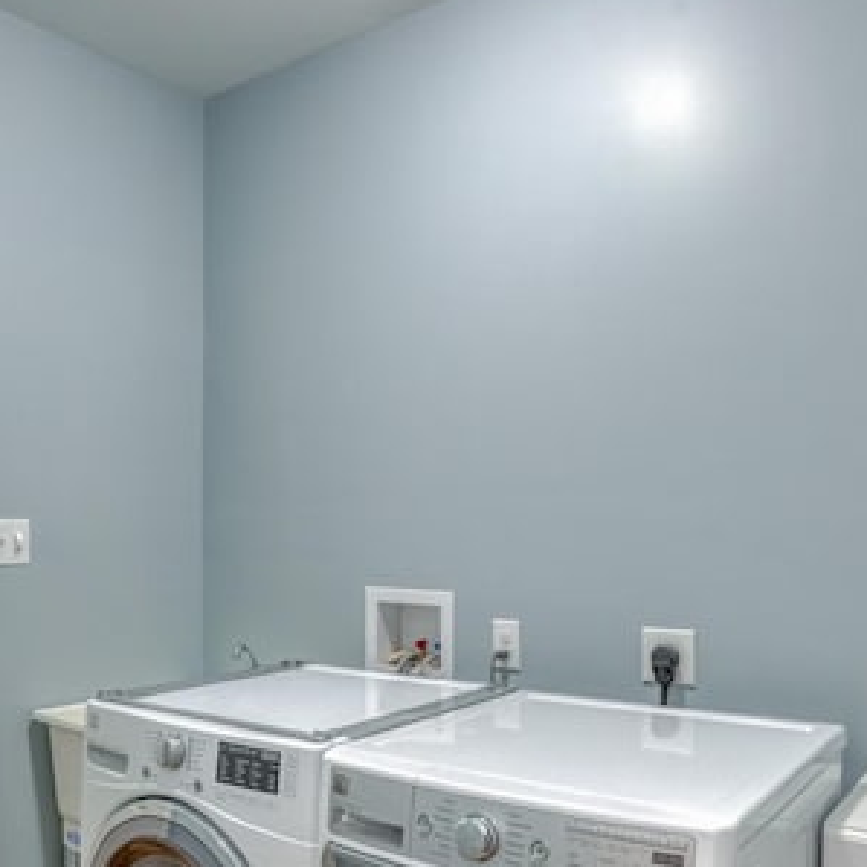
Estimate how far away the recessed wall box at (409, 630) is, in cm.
251.6
